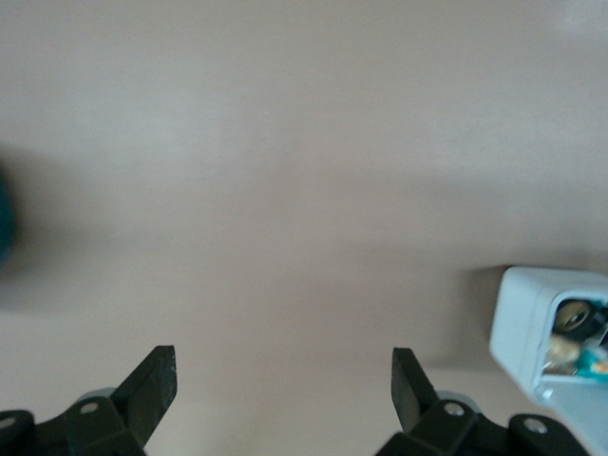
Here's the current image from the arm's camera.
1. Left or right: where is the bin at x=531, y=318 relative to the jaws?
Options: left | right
right
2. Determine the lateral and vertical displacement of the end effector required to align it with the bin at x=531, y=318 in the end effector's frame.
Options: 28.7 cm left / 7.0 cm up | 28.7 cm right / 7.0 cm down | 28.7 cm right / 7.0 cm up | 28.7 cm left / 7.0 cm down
28.7 cm right / 7.0 cm down
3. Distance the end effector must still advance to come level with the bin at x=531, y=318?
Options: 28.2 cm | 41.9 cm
28.2 cm
